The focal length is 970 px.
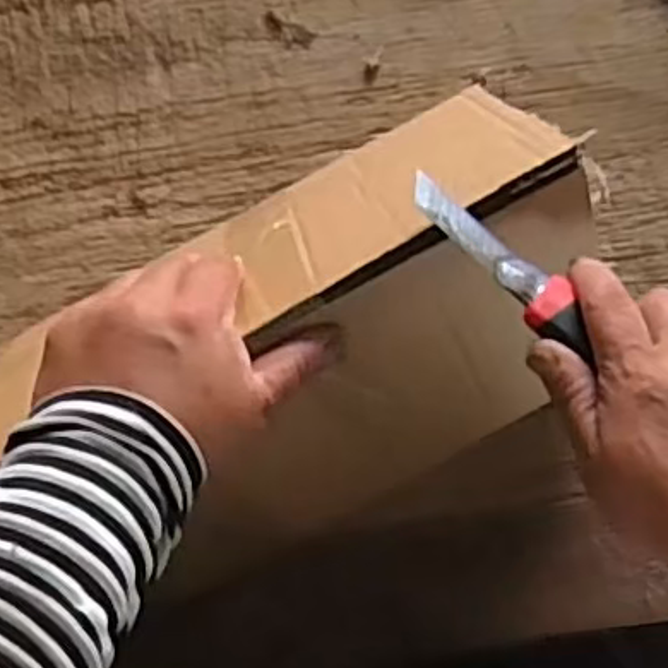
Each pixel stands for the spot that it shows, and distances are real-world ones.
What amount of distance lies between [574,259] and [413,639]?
1.015 feet

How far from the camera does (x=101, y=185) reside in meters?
0.632

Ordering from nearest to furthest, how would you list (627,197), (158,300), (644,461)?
(644,461), (158,300), (627,197)

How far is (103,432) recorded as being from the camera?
0.400 meters

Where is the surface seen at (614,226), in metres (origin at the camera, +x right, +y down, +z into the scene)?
(0.172, -0.066, 0.585)

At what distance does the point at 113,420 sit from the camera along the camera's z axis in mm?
403

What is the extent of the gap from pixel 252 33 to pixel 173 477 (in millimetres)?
323

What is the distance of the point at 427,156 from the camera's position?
0.505 metres

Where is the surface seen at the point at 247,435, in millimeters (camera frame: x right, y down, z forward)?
(-53, 64, 615)

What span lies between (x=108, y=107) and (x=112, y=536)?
13.27 inches

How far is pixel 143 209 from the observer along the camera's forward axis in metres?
0.628

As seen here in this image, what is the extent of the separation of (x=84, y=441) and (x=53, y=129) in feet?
0.982

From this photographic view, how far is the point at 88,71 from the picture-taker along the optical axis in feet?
2.072

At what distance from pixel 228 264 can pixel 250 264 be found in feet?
0.193

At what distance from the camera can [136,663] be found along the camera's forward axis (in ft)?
2.011

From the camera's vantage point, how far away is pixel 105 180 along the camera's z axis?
0.632 meters

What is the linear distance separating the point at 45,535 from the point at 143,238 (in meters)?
0.296

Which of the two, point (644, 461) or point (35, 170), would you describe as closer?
point (644, 461)

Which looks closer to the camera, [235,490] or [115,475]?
[115,475]

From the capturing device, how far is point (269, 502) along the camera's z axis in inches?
24.48

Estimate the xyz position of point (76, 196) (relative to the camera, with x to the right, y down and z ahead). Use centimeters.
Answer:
(-15.9, -8.5, 63.4)

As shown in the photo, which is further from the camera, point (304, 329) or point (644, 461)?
point (304, 329)

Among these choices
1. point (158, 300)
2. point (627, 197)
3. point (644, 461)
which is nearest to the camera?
point (644, 461)
